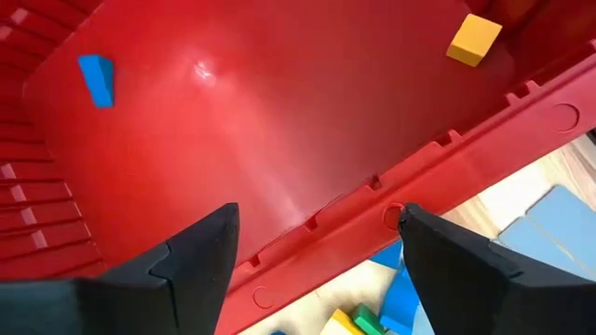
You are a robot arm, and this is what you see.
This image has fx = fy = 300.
the spot at pixel (203, 319) distance from viewpoint - 7.2 centimetres
the spot at pixel (473, 27) distance from viewpoint - 26.3 centimetres
the spot at pixel (296, 85) distance from viewpoint - 33.3 centimetres
the spot at pixel (442, 73) distance from viewpoint - 29.4 centimetres
the spot at pixel (389, 133) distance from viewpoint - 30.5 centimetres
the spot at pixel (521, 295) distance from viewpoint - 5.5 centimetres
